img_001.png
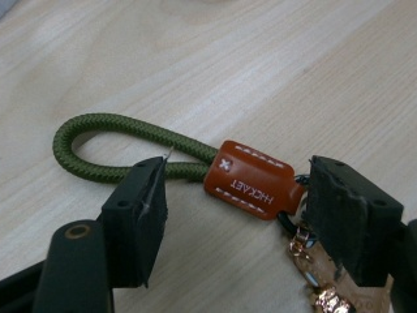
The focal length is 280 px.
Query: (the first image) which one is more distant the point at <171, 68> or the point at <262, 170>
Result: the point at <171, 68>
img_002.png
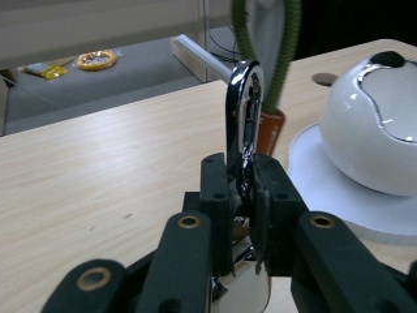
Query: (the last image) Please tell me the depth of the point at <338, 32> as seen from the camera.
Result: 1.316 m
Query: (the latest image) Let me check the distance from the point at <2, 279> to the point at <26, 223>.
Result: 0.053 m
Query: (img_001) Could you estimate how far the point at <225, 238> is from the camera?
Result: 0.116 m
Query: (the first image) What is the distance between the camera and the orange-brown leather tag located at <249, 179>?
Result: 0.110 m
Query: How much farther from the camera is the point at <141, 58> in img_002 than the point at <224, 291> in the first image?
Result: 2.033 m
